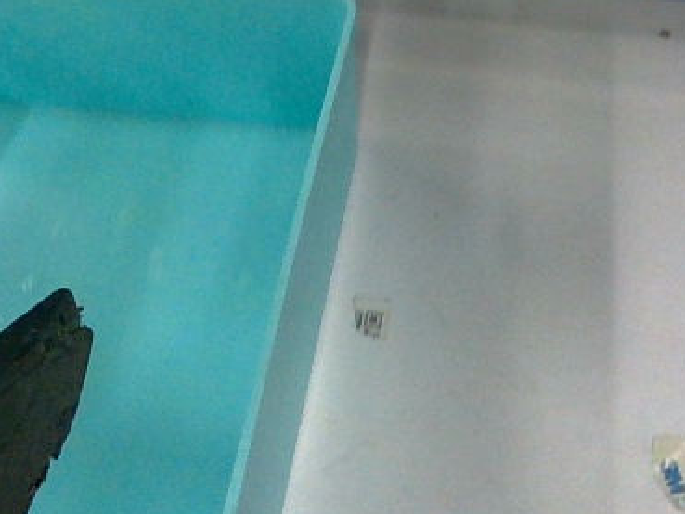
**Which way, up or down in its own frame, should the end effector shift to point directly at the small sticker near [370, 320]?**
down

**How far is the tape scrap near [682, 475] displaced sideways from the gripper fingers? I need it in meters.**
right by 0.131 meters

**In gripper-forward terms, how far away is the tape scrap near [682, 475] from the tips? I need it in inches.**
4.7 inches

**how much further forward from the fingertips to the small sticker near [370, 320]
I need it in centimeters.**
18.6 centimeters

